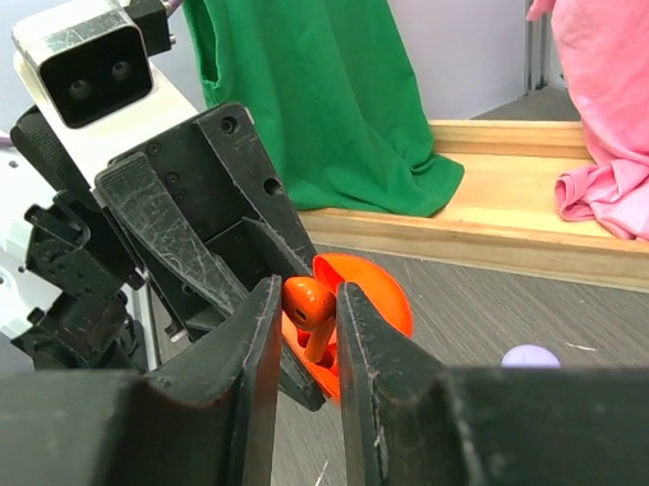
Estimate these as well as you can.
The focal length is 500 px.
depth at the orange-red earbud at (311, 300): 14 cm
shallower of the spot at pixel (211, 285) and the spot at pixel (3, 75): the spot at pixel (211, 285)
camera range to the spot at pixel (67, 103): 19 cm
